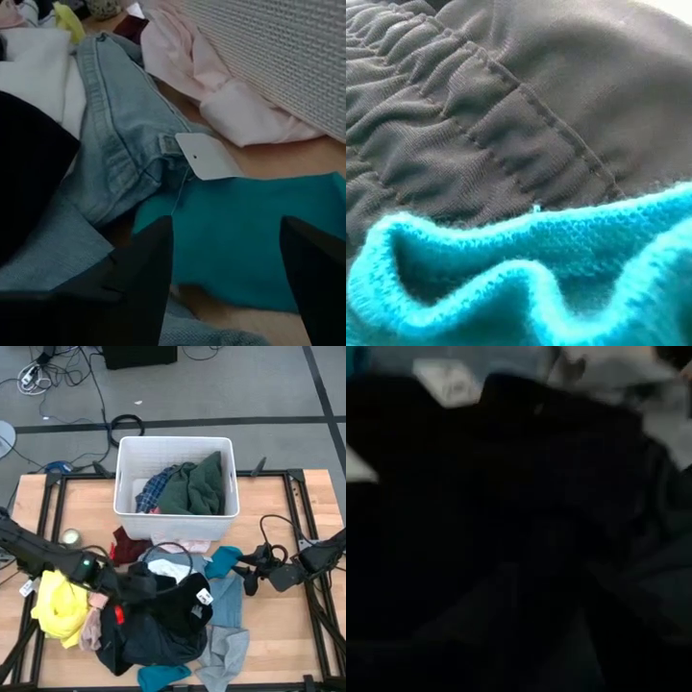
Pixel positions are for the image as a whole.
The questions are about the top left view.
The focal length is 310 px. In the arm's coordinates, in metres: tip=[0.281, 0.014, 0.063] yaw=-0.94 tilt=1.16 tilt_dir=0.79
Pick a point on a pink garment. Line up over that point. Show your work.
Pink garment: at (222, 91)
Where the gripper would land: (261, 297)
Offset right in the picture ≈ -0.003 m
Offset up in the picture ≈ 0.138 m
Picture right, in the arm's axes = (cos(yaw), sin(yaw)) = (cos(-0.94), sin(-0.94)) = (0.590, -0.808)
Picture up, in the arm's axes = (-sin(yaw), cos(yaw)) = (0.808, 0.590)
Move = offset right × picture right + offset up × picture up = -0.003 × (0.590, -0.808) + 0.138 × (0.808, 0.590) = (0.110, 0.084) m
Target = tip + move = (0.281, 0.014) + (0.110, 0.084) = (0.391, 0.098) m
Distance to move = √(0.110² + 0.084²) = 0.138 m
Lined up before the move (within 0.02 m)? 0.138 ≥ 0.02, so no
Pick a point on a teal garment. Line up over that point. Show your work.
Teal garment: at (272, 239)
Where the gripper would land: (261, 297)
Offset right in the picture ≈ 0.010 m
Offset up in the picture ≈ 0.031 m
Picture right, in the arm's axes = (cos(yaw), sin(yaw)) = (cos(-0.94), sin(-0.94)) = (0.590, -0.808)
Picture up, in the arm's axes = (-sin(yaw), cos(yaw)) = (0.808, 0.590)
Move = offset right × picture right + offset up × picture up = 0.010 × (0.590, -0.808) + 0.031 × (0.808, 0.590) = (0.031, 0.010) m
Target = tip + move = (0.281, 0.014) + (0.031, 0.010) = (0.312, 0.024) m
Distance to move = √(0.031² + 0.010²) = 0.033 m
Lined up before the move (within 0.02 m)? 0.033 ≥ 0.02, so no
